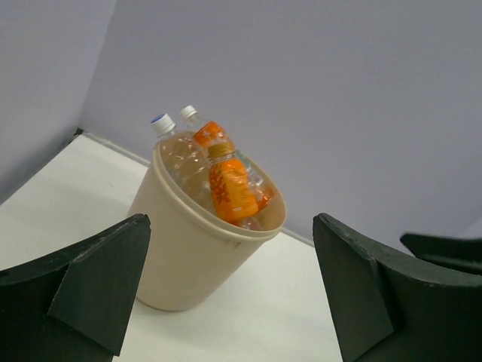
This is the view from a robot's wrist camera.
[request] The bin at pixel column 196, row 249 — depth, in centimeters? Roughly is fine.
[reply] Around 39 cm.
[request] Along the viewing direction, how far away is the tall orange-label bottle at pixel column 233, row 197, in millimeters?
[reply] Depth: 421 mm.
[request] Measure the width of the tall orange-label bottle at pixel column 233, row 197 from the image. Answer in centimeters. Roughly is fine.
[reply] Around 6 cm across.
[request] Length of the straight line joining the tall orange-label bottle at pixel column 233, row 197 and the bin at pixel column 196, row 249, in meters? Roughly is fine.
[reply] They're about 0.09 m apart.
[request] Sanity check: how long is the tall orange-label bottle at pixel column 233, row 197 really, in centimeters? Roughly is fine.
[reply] around 12 cm
